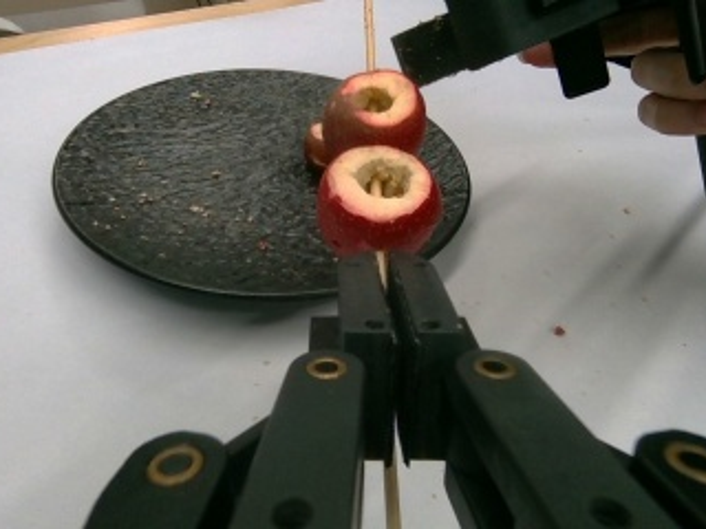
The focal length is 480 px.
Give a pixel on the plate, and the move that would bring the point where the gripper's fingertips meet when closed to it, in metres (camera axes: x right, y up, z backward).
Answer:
(197, 188), offset (-0.084, 0.046, -0.126)

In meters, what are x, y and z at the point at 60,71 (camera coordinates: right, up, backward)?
(-0.212, 0.140, -0.336)

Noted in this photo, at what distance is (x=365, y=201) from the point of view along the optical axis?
4.30 inches

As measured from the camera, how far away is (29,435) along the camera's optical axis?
0.499 feet

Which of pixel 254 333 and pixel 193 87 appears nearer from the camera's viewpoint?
pixel 254 333

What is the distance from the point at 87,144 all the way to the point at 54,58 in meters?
0.17

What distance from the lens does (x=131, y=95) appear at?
0.28m

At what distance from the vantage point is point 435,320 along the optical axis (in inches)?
3.11

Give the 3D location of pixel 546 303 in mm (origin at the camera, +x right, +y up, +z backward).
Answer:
(90, -18, -228)

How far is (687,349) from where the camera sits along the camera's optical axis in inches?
8.50

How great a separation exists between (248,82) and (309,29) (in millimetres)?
176

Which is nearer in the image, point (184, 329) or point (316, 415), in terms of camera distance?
point (316, 415)

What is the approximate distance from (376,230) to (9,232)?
0.20m

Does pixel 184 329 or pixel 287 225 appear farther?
pixel 287 225

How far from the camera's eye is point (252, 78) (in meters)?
0.32

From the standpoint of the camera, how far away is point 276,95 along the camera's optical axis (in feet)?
1.02

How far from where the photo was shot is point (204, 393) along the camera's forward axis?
0.17 metres

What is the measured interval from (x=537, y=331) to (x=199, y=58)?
0.33m
